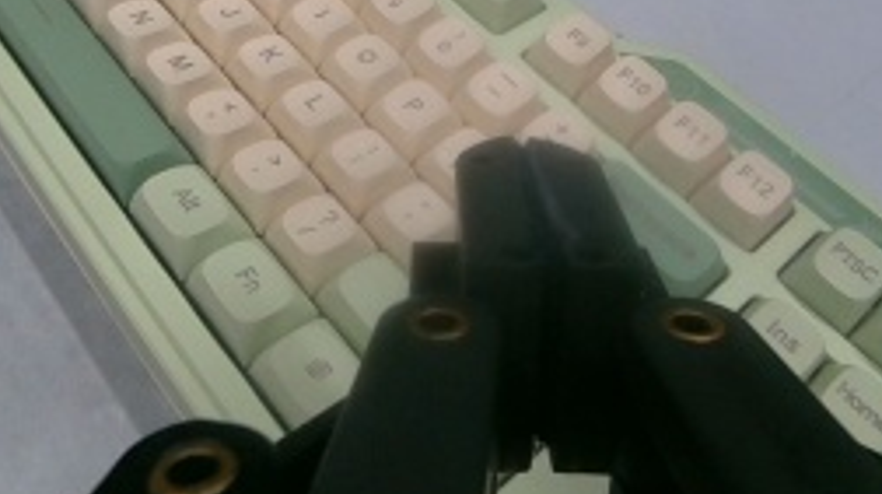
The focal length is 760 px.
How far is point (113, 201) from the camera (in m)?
0.16
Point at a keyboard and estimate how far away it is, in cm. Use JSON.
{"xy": [239, 33], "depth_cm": 19.0}
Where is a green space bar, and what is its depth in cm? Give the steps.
Pixel: (127, 138)
Opposite edges: (17, 60), (79, 14)
Apparent size = sqrt((79 - 17)**2 + (60 - 14)**2) = 77 px
Actual size ~ 1.8 cm
Distance from the camera = focal length * actual size / apparent size = 760 * 1.8 / 77 = 17.8 cm
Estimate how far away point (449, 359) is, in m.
0.07
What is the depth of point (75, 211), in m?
0.16
